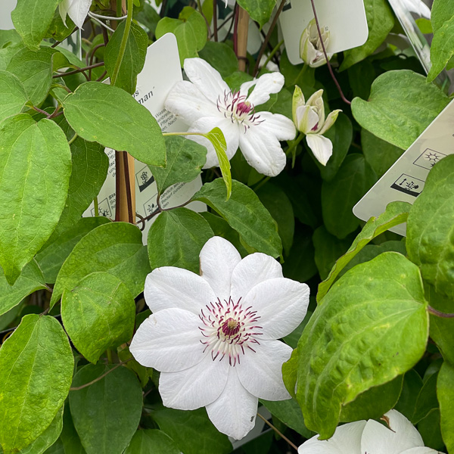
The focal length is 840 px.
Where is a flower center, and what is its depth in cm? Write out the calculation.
Position in the image: (228, 329)
Endpoints: (218, 298), (239, 362)
Size in pixels = √((239 - 218)² + (362 - 298)²) = 67 px
True size ≈ 4.4 cm
Depth = focal length × true size / size in pixels = 840 × 4.4 / 67 = 55.2 cm
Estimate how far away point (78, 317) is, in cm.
51.5
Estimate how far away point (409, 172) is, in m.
0.566
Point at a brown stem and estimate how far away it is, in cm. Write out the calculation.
Position in the image: (100, 377)
Endpoints: (69, 390), (133, 358)
Size in pixels = √((133 - 69)² + (390 - 358)²) = 72 px
True size ≈ 4.9 cm
Depth = focal length × true size / size in pixels = 840 × 4.9 / 72 = 57.2 cm
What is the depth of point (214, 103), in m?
0.659
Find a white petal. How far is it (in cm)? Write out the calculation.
Position in the image: (169, 340)
Endpoints: (130, 349), (200, 333)
Size in pixels = √((200 - 130)² + (349 - 333)²) = 72 px
True size ≈ 4.6 cm
Depth = focal length × true size / size in pixels = 840 × 4.6 / 72 = 53.7 cm
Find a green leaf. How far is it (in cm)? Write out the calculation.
Position in the image: (360, 337)
Endpoints: (306, 423), (410, 262)
Size in pixels = √((410 - 306)² + (423 - 262)²) = 192 px
True size ≈ 10.2 cm
Depth = focal length × true size / size in pixels = 840 × 10.2 / 192 = 44.6 cm
